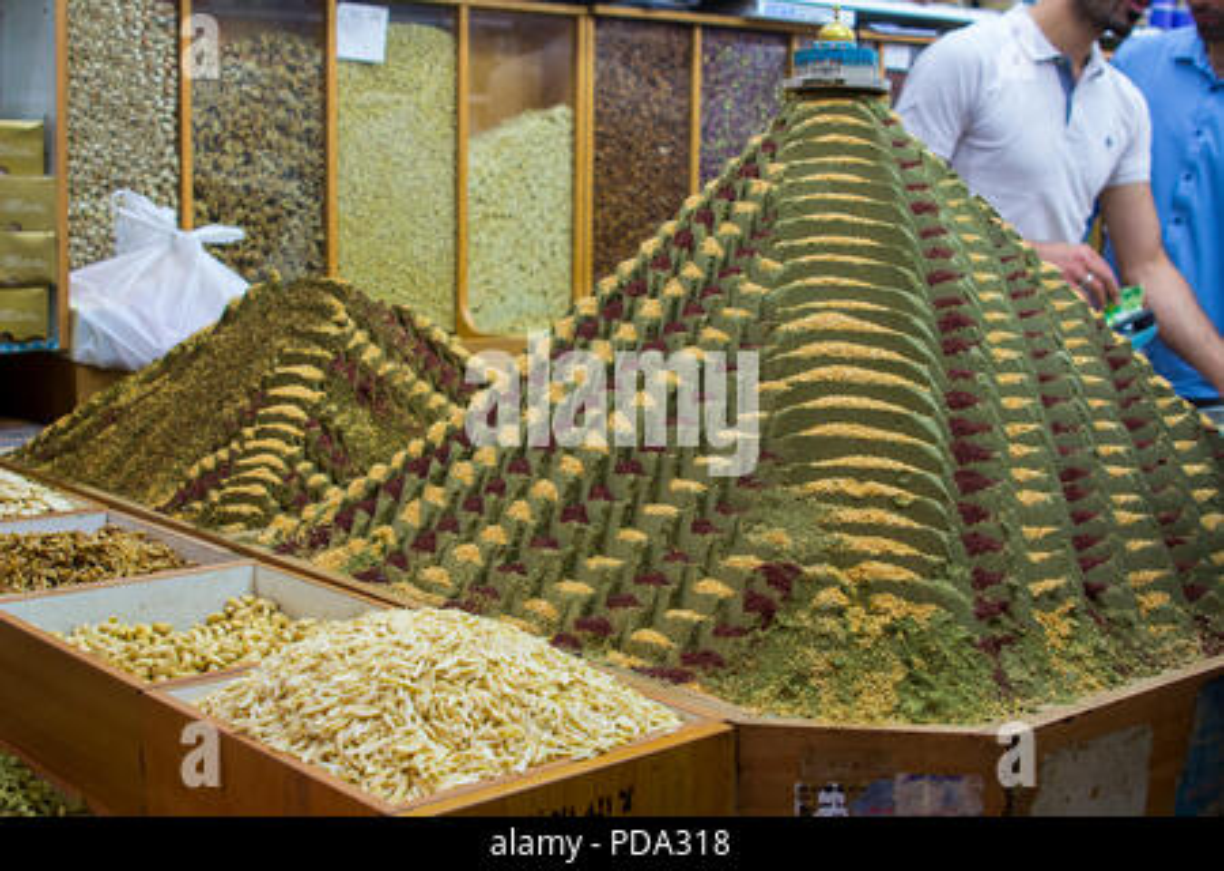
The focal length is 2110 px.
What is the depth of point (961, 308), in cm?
223.9
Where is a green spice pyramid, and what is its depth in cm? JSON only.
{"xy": [262, 406], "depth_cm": 278.0}
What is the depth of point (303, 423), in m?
2.749
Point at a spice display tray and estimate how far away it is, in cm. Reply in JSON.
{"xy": [537, 790], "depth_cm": 193.1}
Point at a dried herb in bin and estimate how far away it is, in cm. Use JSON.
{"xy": [401, 172], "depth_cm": 429.2}
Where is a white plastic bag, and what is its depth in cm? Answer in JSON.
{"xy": [150, 287], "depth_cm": 374.9}
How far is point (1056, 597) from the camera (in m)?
2.149
